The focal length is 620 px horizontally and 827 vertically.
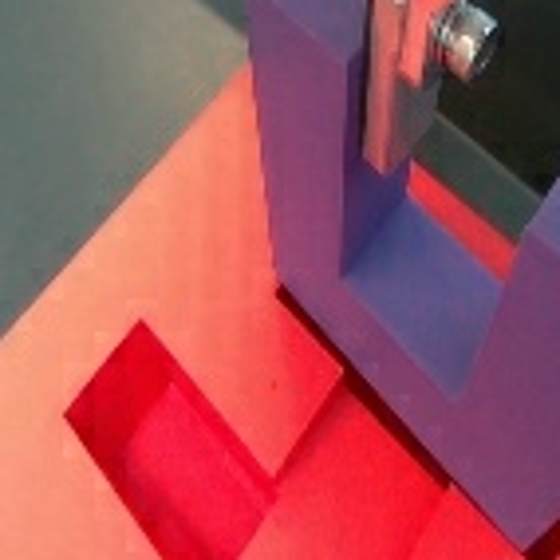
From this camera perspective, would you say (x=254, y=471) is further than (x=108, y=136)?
No

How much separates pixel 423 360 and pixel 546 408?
4.3cm

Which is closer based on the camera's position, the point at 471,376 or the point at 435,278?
the point at 471,376

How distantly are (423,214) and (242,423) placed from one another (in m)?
0.075

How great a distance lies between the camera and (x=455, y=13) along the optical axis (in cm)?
10.8

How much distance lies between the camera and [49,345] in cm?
21.2

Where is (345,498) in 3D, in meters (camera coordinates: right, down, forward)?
(0.020, 0.050, 0.194)

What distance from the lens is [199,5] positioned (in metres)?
0.337

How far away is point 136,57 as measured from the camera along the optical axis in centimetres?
32.7

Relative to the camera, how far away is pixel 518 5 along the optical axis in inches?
9.41

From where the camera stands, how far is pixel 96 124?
12.32 inches

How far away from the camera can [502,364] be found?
137 millimetres

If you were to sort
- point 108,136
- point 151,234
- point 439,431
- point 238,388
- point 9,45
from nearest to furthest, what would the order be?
1. point 439,431
2. point 238,388
3. point 151,234
4. point 108,136
5. point 9,45

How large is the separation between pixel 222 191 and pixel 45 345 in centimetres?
7.3

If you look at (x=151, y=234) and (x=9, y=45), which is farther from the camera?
(x=9, y=45)

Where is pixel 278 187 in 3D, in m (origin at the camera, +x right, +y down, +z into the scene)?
(0.000, -0.020, 0.177)

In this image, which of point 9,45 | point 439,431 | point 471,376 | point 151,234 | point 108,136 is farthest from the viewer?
point 9,45

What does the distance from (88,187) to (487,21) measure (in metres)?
0.232

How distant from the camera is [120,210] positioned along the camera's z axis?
22.9 centimetres

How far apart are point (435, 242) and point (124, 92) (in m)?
0.196

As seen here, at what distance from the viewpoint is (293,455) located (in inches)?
7.76

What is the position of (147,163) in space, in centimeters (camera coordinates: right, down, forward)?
(-6.4, -4.3, 30.1)

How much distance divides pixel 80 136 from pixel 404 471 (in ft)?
0.678
